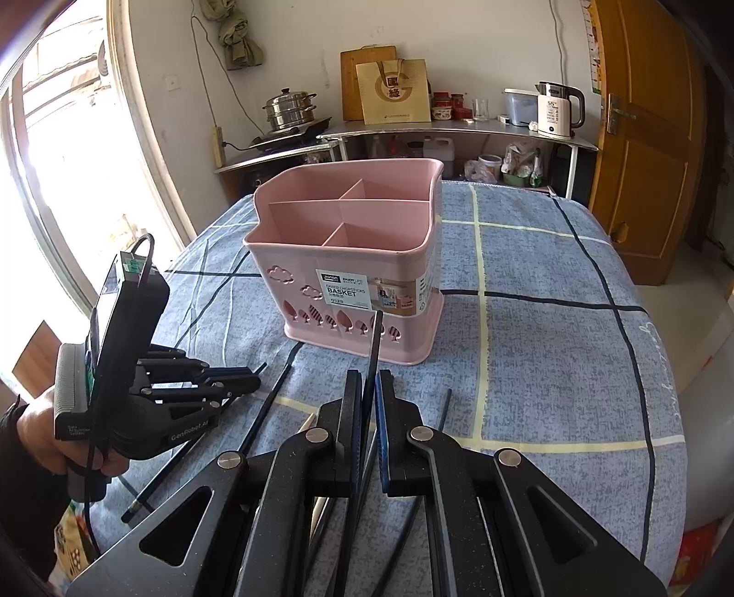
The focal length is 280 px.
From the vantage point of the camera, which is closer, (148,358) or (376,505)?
(376,505)

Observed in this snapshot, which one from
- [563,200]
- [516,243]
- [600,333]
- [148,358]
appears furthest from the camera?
[563,200]

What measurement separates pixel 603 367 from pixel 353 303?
8.92 inches

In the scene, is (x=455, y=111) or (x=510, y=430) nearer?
(x=510, y=430)

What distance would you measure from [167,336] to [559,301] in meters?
0.467

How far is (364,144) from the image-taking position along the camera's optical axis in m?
1.296

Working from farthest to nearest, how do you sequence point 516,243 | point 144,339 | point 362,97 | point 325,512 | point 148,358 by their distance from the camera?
point 362,97, point 516,243, point 148,358, point 325,512, point 144,339

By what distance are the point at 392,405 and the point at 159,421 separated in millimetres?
137

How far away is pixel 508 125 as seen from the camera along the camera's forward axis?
37.46 inches

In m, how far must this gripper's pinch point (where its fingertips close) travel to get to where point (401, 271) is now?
0.073

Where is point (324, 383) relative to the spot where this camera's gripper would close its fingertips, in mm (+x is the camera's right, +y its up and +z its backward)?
(-35, -26, -99)

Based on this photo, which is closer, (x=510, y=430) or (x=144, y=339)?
(x=144, y=339)

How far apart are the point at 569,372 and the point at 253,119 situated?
1.921 metres

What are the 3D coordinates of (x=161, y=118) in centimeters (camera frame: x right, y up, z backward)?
(-95.6, 89.3, -83.4)

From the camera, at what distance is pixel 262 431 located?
0.202 meters

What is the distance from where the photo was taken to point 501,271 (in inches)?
11.43

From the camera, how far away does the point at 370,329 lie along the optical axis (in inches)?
8.83

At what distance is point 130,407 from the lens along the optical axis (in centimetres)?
11.5

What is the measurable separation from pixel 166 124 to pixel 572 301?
1.581m

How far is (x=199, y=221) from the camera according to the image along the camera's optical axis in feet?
4.097

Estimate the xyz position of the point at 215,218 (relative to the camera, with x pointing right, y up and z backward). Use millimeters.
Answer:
(-819, 495, -1342)

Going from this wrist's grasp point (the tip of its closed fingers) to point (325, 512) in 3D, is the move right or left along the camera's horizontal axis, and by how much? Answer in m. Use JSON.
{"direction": "left", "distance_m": 0.028}

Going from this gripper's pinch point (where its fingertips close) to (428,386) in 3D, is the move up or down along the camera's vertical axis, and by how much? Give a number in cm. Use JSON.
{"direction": "down", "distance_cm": 2.4}

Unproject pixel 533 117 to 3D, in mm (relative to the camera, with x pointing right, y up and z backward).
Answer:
(758, 859, -880)

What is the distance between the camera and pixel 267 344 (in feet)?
0.878

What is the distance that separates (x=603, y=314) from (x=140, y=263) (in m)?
0.389

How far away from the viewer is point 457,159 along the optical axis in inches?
51.27
